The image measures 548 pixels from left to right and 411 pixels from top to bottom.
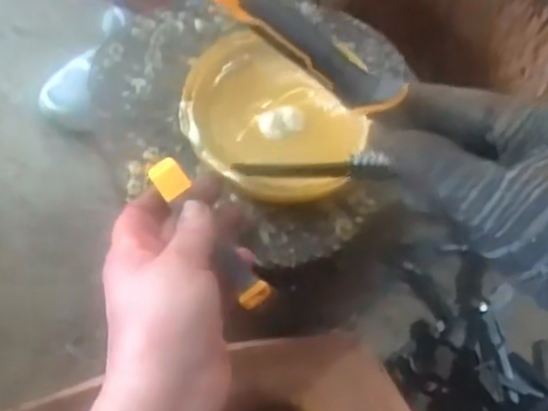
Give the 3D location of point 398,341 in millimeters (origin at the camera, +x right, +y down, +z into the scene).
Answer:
(132, 144, 724)

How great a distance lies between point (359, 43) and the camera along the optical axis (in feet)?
1.651

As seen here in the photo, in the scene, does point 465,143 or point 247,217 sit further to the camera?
point 247,217

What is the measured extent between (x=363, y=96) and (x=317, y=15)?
0.209 meters

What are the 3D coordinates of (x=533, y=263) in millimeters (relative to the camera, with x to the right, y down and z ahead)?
(116, 26, 304)

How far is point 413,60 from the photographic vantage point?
2.891 ft

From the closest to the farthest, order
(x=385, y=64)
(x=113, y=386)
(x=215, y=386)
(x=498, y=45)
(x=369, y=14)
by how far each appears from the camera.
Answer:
(x=113, y=386)
(x=215, y=386)
(x=385, y=64)
(x=498, y=45)
(x=369, y=14)

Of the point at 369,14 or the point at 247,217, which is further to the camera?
the point at 369,14

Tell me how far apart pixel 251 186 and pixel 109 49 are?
160 millimetres

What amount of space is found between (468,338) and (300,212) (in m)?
0.359

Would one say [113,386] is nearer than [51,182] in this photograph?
Yes

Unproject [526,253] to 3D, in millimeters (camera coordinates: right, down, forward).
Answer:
(113, 21, 304)

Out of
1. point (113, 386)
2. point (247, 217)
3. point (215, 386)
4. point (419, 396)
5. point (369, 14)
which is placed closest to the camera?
point (113, 386)

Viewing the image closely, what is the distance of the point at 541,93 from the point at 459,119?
0.438 meters

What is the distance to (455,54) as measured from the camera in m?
0.841

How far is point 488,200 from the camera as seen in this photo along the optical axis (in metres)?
0.309

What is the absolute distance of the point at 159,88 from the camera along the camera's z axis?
48.0 centimetres

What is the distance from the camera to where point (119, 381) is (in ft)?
0.987

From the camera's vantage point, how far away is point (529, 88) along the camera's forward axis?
74.0 cm

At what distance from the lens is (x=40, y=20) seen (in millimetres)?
945

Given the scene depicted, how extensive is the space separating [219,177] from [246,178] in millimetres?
17

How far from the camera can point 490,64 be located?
2.661 feet

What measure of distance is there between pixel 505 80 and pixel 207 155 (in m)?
0.496
